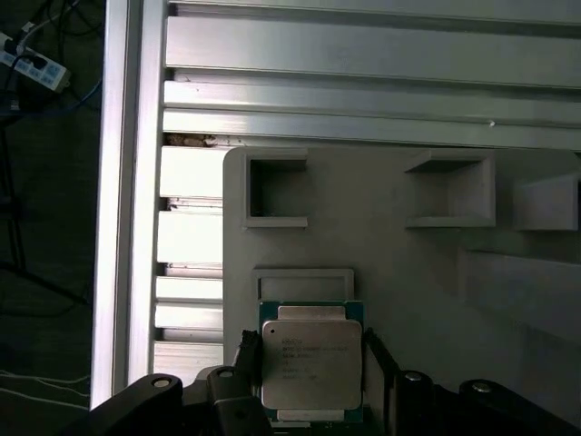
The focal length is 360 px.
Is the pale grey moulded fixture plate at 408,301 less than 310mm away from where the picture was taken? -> yep
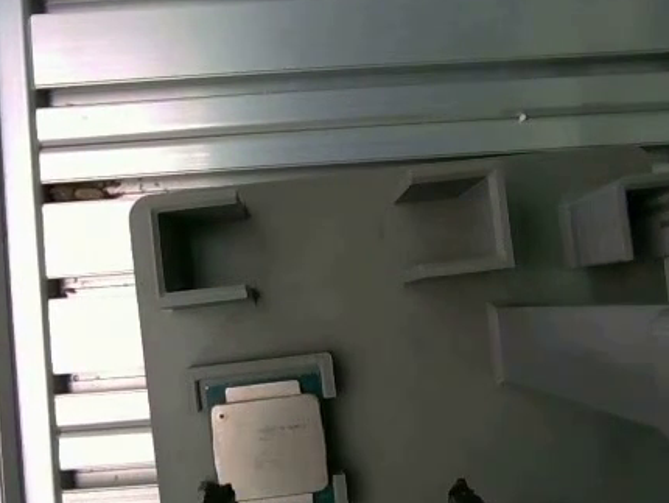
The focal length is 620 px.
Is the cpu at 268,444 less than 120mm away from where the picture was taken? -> nope
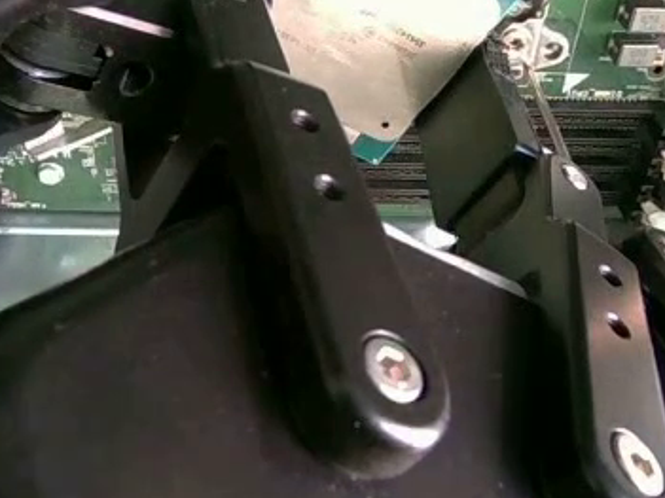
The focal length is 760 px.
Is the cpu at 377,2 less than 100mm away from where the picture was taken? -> nope
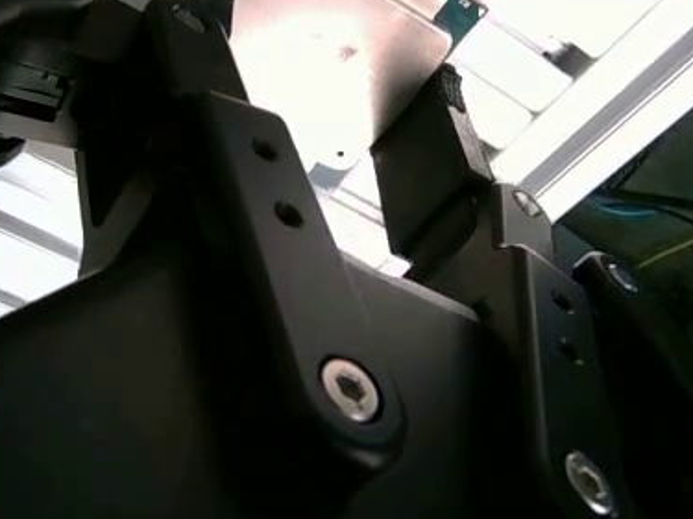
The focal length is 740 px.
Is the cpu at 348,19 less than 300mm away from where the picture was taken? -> yep
